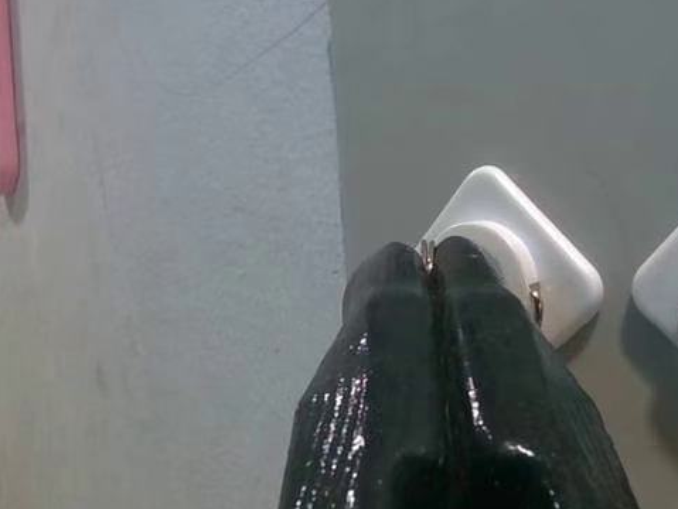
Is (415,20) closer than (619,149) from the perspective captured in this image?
No

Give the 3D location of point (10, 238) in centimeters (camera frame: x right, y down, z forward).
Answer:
(-25.3, -1.3, 46.5)

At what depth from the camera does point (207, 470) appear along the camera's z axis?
242 millimetres

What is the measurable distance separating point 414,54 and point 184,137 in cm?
12.6

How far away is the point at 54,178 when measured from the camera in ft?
1.24

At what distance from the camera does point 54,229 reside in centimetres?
37.9

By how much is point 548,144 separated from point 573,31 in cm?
2.2

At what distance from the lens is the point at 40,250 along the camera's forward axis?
407 millimetres

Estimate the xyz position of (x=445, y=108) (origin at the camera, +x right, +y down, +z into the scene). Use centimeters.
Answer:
(2.5, -3.5, 13.5)

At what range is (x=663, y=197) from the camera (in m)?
0.10

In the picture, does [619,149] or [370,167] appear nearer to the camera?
[619,149]

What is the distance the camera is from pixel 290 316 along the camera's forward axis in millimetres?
192

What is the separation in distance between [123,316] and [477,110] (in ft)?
0.74

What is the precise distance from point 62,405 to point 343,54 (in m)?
0.32

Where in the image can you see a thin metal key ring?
[423, 252]

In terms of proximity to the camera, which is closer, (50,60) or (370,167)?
(370,167)

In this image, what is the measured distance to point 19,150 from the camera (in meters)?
0.44

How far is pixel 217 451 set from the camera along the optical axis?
0.773 feet
